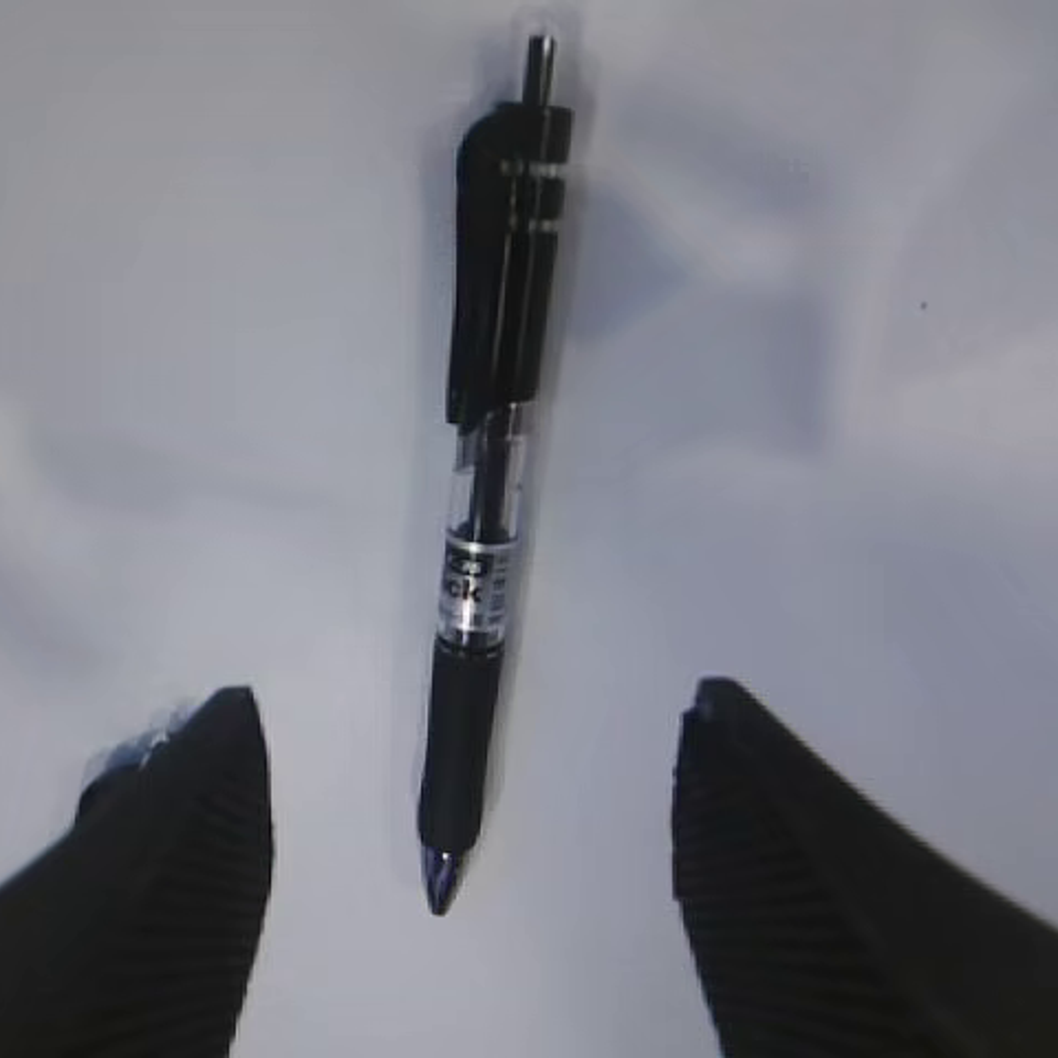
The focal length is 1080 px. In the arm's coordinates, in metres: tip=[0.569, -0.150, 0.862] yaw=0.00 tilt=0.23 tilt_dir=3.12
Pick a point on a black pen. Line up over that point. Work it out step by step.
Black pen: pixel (510, 164)
Going straight down, the gripper lands at: (540, 492)
Error right in the picture ≈ -0.006 m
Error up in the picture ≈ 0.052 m
Picture right, in the arm's axes = (cos(yaw), sin(yaw)) = (cos(0.00), sin(0.00)) = (1.000, 0.000)
Picture up, in the arm's axes = (-sin(yaw), cos(yaw)) = (0.000, 1.000)
Move = error right * picture right + error up * picture up = -0.006 * (1.000, 0.000) + 0.052 * (0.000, 1.000) = (-0.006, 0.052) m
Goal = tip + move = (0.569, -0.150) + (-0.006, 0.052) = (0.563, -0.098) m
Distance to move = sqrt((-0.006)^2 + 0.052^2) = 0.052 m
Lined up already (within 0.02 m)? 0.052 >= 0.02, so no
